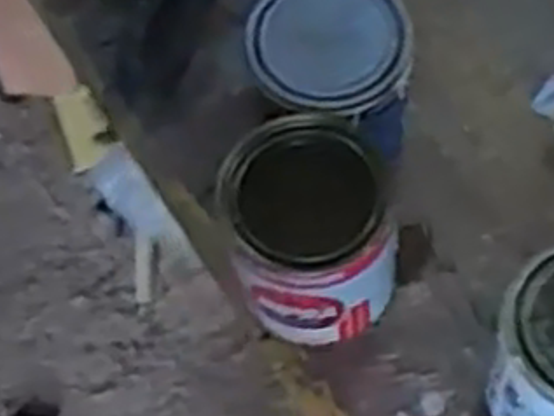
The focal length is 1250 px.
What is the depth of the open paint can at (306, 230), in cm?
81.3
